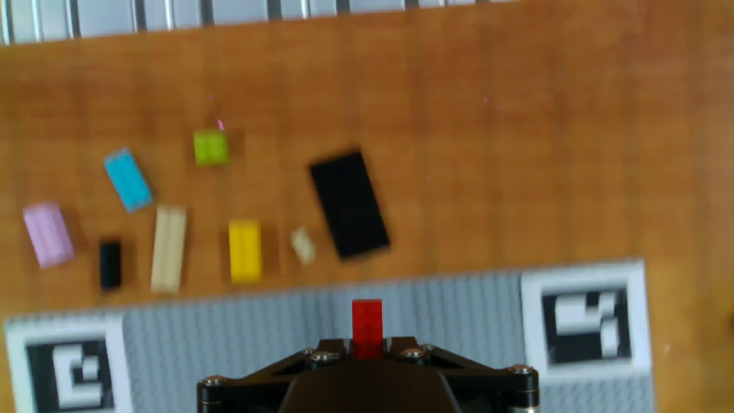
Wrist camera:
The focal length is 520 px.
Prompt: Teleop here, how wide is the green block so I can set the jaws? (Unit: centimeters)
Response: 1.8 cm

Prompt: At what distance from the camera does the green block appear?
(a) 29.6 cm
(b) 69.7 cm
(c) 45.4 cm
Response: (a) 29.6 cm

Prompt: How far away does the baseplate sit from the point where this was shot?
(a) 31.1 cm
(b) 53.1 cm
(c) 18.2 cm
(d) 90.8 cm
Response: (a) 31.1 cm

